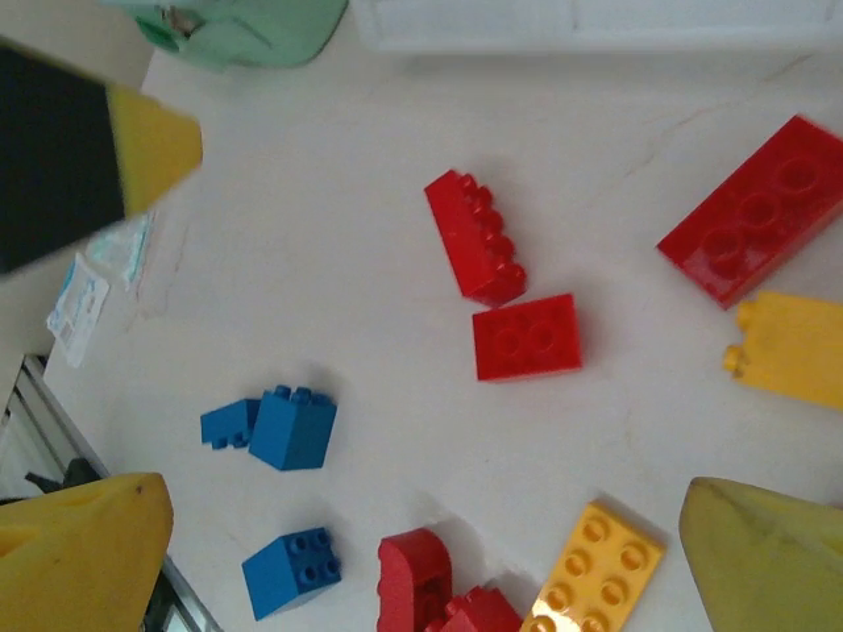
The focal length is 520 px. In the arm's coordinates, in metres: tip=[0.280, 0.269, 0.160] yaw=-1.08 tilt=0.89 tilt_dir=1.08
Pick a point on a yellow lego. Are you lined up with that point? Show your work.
Yellow lego: pixel (601, 573)
Spot straight below the gripper: (627, 466)
Offset right in the picture ≈ -0.011 m
Offset up in the picture ≈ -0.041 m
Picture right, in the arm's axes = (cos(yaw), sin(yaw)) = (cos(-1.08), sin(-1.08)) = (0.471, -0.882)
Picture up, in the arm's axes = (-sin(yaw), cos(yaw)) = (0.882, 0.471)
Move = offset right × picture right + offset up × picture up = -0.011 × (0.471, -0.882) + (-0.041) × (0.882, 0.471) = (-0.041, -0.010) m
Target = tip + move = (0.280, 0.269) + (-0.041, -0.010) = (0.239, 0.259) m
Distance to move = √((-0.041)² + (-0.010)²) = 0.042 m
Lined up (within 0.02 m)? 0.042 ≥ 0.02, so no
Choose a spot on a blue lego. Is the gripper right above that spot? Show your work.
Blue lego: pixel (297, 566)
Spot straight below the gripper: (627, 466)
Offset right in the picture ≈ -0.164 m
Offset up in the picture ≈ -0.055 m
Picture right, in the arm's axes = (cos(yaw), sin(yaw)) = (cos(-1.08), sin(-1.08)) = (0.471, -0.882)
Picture up, in the arm's axes = (-sin(yaw), cos(yaw)) = (0.882, 0.471)
Move = offset right × picture right + offset up × picture up = -0.164 × (0.471, -0.882) + (-0.055) × (0.882, 0.471) = (-0.126, 0.119) m
Target = tip + move = (0.280, 0.269) + (-0.126, 0.119) = (0.154, 0.388) m
Distance to move = √((-0.126)² + 0.119²) = 0.173 m
Lined up (within 0.02 m)? 0.173 ≥ 0.02, so no
